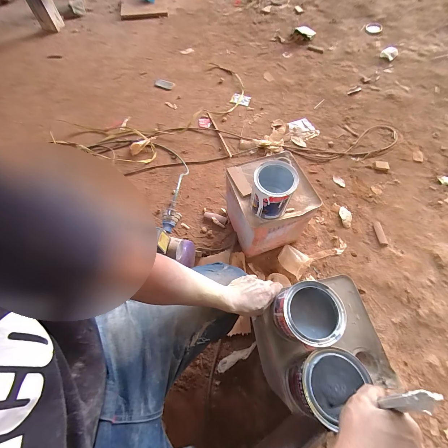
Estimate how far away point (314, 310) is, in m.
0.39
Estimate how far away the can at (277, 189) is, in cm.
59.3
